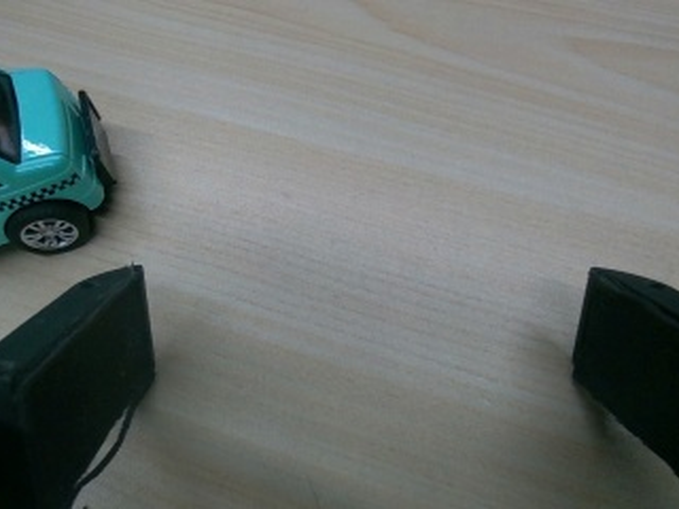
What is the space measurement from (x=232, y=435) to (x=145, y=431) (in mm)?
18

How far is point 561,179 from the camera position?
0.127 metres

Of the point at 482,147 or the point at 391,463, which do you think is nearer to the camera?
the point at 391,463

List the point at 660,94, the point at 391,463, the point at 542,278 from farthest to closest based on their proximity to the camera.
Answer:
the point at 660,94, the point at 542,278, the point at 391,463

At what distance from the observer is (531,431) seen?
9.6 centimetres

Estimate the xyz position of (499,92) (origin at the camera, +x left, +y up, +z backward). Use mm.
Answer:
(-48, 49, -142)

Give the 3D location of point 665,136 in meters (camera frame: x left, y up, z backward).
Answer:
(-0.094, 0.034, -0.136)

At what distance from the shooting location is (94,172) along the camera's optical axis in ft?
0.341

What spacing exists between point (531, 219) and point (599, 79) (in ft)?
0.200

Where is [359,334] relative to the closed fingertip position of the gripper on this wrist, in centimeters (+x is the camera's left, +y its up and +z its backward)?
(0.0, -0.9, 0.9)

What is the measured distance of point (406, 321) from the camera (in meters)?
0.106

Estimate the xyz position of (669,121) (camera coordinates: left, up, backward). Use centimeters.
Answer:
(-9.7, 3.9, -13.9)

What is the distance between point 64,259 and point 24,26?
3.73 inches

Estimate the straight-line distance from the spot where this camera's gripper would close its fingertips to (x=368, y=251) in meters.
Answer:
0.010

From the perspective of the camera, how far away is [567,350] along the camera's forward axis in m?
0.105

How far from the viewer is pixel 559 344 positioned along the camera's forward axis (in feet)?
0.345

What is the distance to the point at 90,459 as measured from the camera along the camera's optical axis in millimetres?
64

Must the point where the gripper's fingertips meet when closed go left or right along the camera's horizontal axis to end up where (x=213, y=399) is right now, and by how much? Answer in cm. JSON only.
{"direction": "left", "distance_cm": 3.1}

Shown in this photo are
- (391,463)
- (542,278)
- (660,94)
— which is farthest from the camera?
(660,94)

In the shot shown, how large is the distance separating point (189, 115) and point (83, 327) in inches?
3.41

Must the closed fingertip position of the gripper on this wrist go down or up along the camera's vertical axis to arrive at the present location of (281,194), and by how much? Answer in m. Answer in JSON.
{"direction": "up", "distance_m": 0.024}

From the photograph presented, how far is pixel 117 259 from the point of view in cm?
11.0

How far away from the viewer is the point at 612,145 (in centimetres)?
13.4

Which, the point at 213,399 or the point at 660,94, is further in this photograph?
the point at 660,94

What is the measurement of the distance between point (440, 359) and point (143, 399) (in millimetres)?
64

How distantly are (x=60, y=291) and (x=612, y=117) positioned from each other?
158 mm

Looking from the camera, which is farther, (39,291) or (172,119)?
(172,119)
